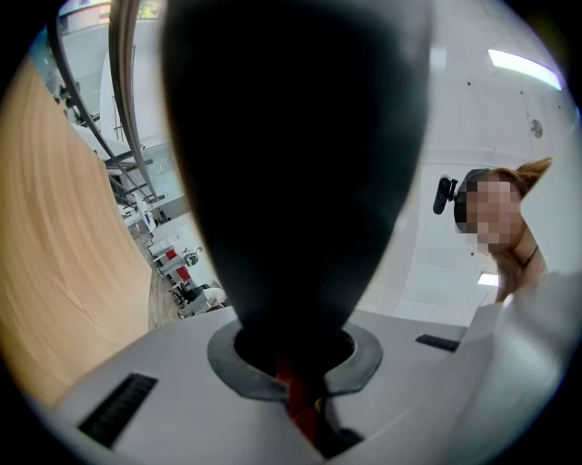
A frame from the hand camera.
Looking at this photo, what's the depth of the spot at pixel 164,240? Reply in plain English. 12.4 feet or so.
Which of these is closer to the viewer: the spot at pixel 405,221 or the spot at pixel 186,235? Reply in plain English. The spot at pixel 405,221 is nearer the lens.
If you measured straight from the spot at pixel 164,240 to the spot at pixel 186,235 with a ruler, what would you get? Reply in plain English. It comes to 2.9 feet.
